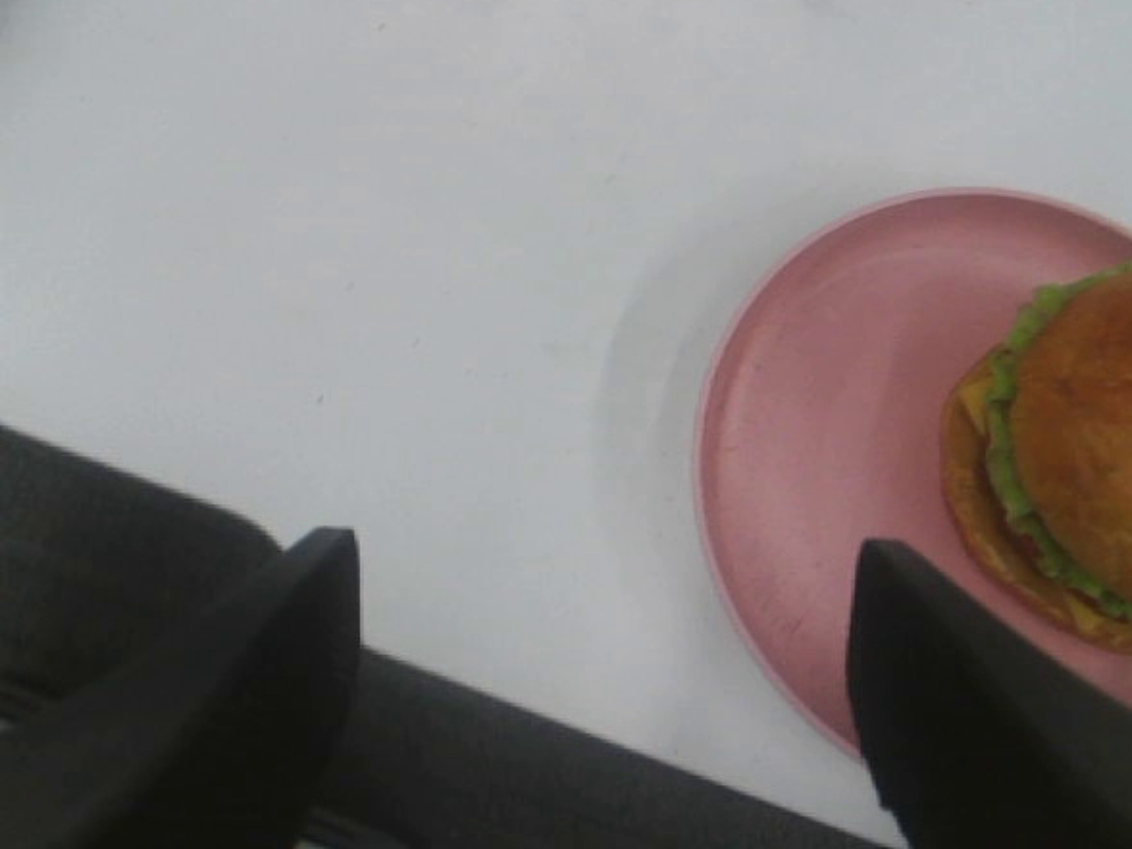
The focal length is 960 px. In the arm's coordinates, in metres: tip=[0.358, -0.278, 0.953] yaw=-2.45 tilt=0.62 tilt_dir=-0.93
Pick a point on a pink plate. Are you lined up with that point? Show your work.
Pink plate: pixel (828, 447)
Spot straight below the gripper: (581, 601)
Gap right in the picture ~ 0.085 m
Gap up in the picture ~ 0.051 m
Picture right, in the arm's axes = (cos(yaw), sin(yaw)) = (cos(-2.45), sin(-2.45)) = (-0.770, -0.638)
Picture up, in the arm's axes = (-sin(yaw), cos(yaw)) = (0.638, -0.770)
Move = gap right * picture right + gap up * picture up = 0.085 * (-0.770, -0.638) + 0.051 * (0.638, -0.770) = (-0.033, -0.093) m
Target = tip + move = (0.358, -0.278) + (-0.033, -0.093) = (0.325, -0.371) m
Distance to move = sqrt((-0.033)**2 + (-0.093)**2) = 0.099 m
Lined up (within 0.02 m)? 0.099 >= 0.02, so no
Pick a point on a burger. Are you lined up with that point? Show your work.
Burger: pixel (1107, 447)
Spot straight below the gripper: (581, 601)
Gap right in the picture ~ 0.138 m
Gap up in the picture ~ 0.040 m
Picture right, in the arm's axes = (cos(yaw), sin(yaw)) = (cos(-2.45), sin(-2.45)) = (-0.770, -0.638)
Picture up, in the arm's axes = (-sin(yaw), cos(yaw)) = (0.638, -0.770)
Move = gap right * picture right + gap up * picture up = 0.138 * (-0.770, -0.638) + 0.040 * (0.638, -0.770) = (-0.081, -0.119) m
Target = tip + move = (0.358, -0.278) + (-0.081, -0.119) = (0.277, -0.397) m
Distance to move = sqrt((-0.081)**2 + (-0.119)**2) = 0.144 m
Lined up (within 0.02 m)? 0.144 >= 0.02, so no
